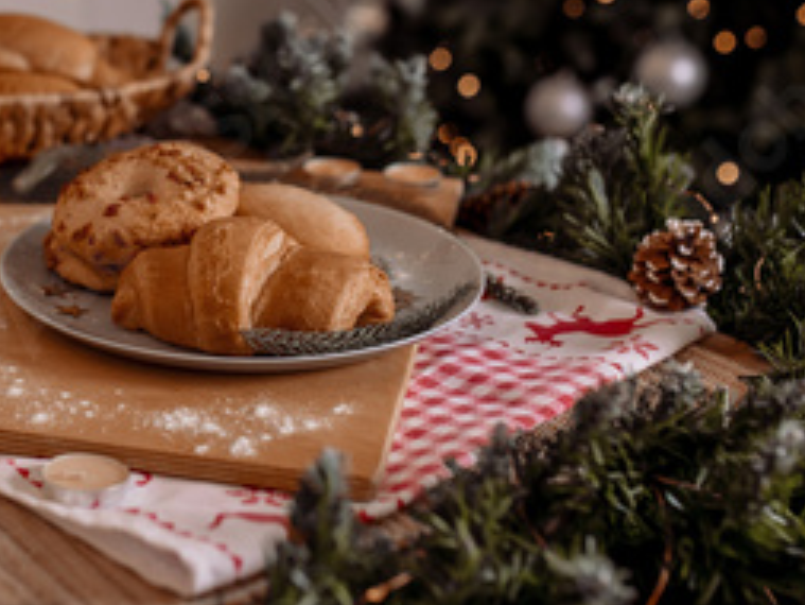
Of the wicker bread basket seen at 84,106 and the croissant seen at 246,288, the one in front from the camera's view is the croissant.
